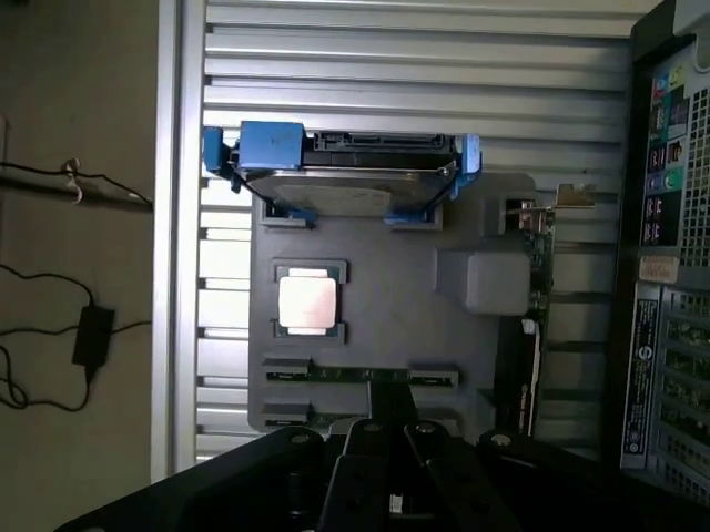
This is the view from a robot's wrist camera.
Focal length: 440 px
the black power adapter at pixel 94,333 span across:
9.2 cm
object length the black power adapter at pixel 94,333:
20.4 cm
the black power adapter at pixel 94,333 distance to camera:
118.3 cm
